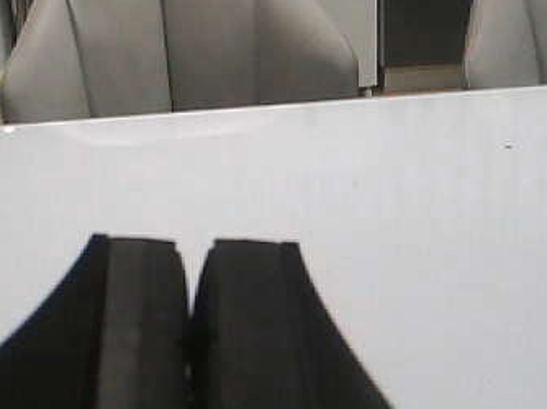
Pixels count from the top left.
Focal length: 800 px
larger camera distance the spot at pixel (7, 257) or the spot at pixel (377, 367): The spot at pixel (7, 257)
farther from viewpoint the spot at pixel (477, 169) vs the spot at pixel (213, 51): The spot at pixel (213, 51)
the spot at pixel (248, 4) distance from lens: 45 in
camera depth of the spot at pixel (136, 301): 4 in
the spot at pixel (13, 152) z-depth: 31 in
